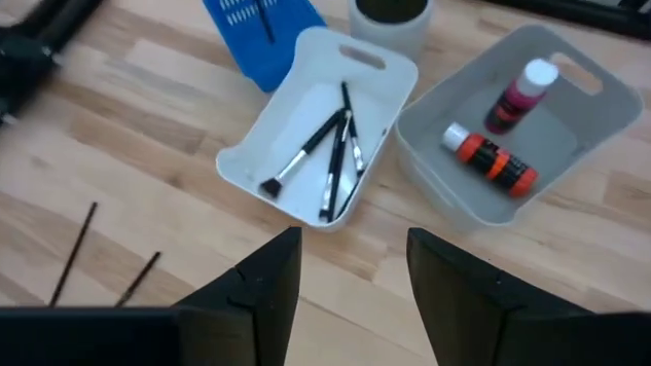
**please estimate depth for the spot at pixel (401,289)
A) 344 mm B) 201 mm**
A)

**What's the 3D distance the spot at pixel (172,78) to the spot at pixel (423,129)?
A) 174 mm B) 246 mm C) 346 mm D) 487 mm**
C)

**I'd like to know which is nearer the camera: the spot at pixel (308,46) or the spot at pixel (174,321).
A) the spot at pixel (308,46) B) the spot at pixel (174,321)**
B)

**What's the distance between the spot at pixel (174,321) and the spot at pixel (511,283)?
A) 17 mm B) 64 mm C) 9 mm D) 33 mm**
B)

